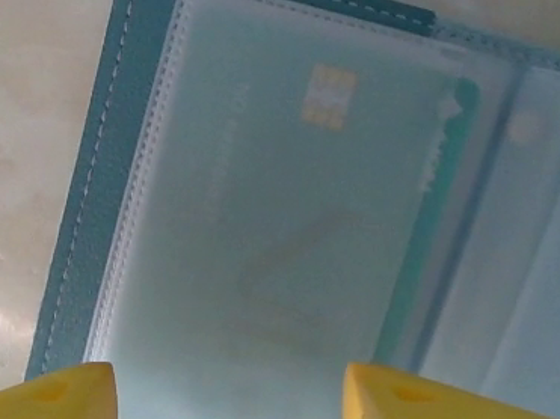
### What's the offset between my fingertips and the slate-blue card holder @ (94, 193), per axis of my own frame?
left 26 mm, up 18 mm, forward 33 mm

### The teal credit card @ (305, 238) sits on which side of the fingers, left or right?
right

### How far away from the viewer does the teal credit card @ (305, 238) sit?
112 mm

